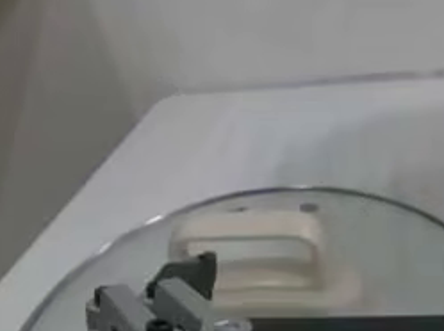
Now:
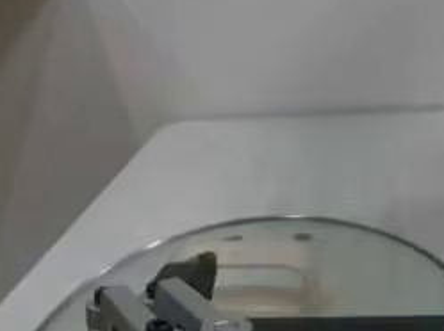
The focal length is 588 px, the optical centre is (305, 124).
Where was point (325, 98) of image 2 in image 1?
[327, 66]
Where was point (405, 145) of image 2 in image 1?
[411, 111]
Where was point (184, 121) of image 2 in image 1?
[183, 94]
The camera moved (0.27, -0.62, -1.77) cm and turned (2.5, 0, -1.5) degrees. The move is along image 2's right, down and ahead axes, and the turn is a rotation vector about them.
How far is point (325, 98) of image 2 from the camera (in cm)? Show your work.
In image 1: (327, 66)
Lens distortion: small
Corrected for the turn = (327, 66) rotated by (-2.5, 0, 1.5) degrees = (328, 92)
Shift in y = 92 - 98 = -6 px, too small to triangulate
Depth ≈ 69.7 cm
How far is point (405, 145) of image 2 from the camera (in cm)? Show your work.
In image 1: (411, 111)
Lens distortion: small
Corrected for the turn = (411, 111) rotated by (-2.5, 0, 1.5) degrees = (411, 139)
Shift in x = 411 - 405 = 6 px, too small to triangulate
Depth ≈ 60.2 cm
